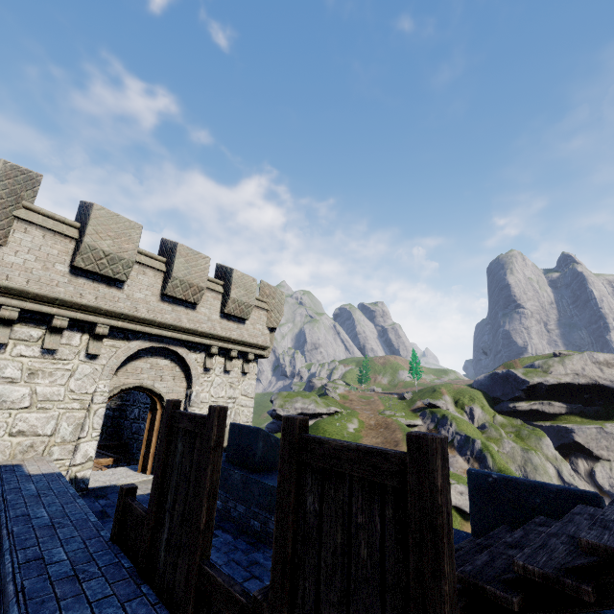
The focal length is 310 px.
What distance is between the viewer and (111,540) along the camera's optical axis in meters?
3.75

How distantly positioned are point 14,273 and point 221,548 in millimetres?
7613

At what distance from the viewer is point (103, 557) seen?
134 inches

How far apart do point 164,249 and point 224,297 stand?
2.76m

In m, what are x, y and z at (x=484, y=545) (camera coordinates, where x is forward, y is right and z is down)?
(2.75, 1.59, 2.14)

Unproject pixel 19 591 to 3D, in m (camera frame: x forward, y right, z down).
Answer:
(2.79, -2.61, 2.58)

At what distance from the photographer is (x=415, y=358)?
73312 mm

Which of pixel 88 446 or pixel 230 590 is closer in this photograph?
pixel 230 590

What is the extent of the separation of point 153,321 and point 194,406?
3.43 meters

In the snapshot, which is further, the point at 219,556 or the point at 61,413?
the point at 61,413

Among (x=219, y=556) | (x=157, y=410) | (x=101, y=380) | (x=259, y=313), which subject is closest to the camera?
(x=219, y=556)

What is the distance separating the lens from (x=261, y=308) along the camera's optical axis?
1412cm

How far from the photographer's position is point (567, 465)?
4828 cm

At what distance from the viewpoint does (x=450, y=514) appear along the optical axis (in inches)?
55.2

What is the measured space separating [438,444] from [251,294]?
11954 mm

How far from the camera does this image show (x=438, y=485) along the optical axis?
4.53ft

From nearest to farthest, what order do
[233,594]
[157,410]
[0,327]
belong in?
[233,594], [0,327], [157,410]

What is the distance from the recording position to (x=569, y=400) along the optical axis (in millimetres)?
60188

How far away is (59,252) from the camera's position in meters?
7.97

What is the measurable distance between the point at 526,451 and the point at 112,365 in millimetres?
61497

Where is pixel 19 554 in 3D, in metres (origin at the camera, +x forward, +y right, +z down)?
(3.36, -3.14, 2.71)

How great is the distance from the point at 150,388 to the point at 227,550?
20.2 feet
